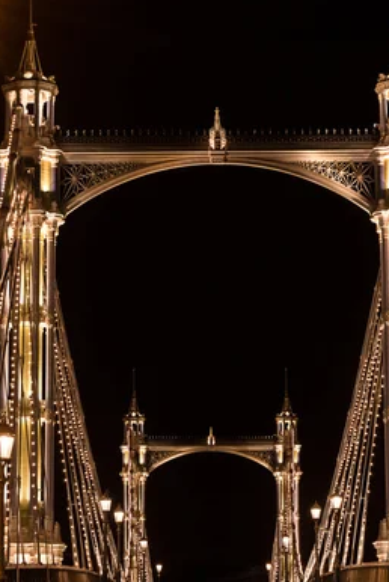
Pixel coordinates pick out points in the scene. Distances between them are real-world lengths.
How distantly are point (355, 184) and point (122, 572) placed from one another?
31800 millimetres

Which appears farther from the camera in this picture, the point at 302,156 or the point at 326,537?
the point at 326,537

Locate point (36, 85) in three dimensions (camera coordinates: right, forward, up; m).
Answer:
(-3.83, 40.42, 5.00)

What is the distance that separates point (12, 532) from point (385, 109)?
13.5 m

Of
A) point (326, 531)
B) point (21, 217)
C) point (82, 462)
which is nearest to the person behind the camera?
point (21, 217)

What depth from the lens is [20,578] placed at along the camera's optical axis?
33.5m

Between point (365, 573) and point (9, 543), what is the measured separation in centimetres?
968

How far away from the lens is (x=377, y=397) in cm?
3989

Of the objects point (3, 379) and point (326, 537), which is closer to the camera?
point (3, 379)

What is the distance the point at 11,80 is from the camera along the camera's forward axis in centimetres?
4077

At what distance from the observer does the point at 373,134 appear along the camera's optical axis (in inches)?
1594

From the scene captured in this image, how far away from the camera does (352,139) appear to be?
40332mm

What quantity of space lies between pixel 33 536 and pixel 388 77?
1380 cm

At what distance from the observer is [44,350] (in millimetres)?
39521

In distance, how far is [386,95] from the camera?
40271mm

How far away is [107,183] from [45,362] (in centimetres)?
479

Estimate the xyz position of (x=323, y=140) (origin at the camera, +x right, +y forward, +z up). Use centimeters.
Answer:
(314, 4050, 366)

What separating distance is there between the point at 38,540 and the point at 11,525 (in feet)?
2.41

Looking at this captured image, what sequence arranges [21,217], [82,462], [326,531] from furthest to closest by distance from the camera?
[326,531] > [82,462] > [21,217]

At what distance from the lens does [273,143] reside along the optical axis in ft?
134

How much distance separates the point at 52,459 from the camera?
3887 centimetres

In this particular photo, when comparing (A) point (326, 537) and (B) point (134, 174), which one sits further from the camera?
(A) point (326, 537)

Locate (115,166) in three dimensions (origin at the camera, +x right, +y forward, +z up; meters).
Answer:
(-1.95, 40.89, 3.06)
